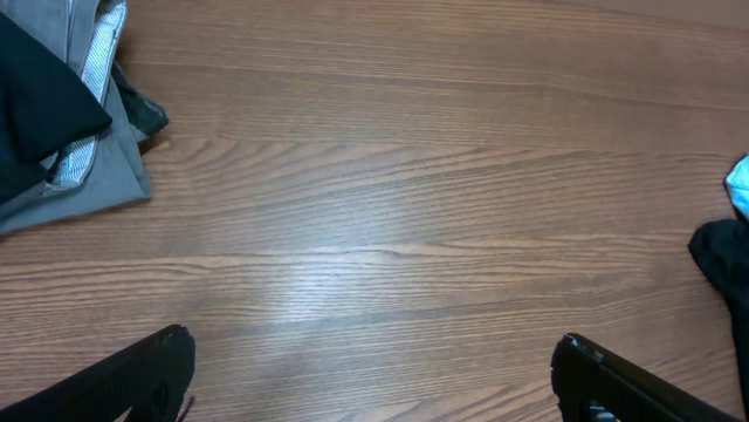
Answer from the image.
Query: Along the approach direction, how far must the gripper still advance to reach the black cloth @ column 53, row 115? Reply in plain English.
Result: That'd be 220 millimeters.
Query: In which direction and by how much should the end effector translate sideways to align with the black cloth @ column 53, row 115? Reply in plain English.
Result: It's 247 millimeters left.
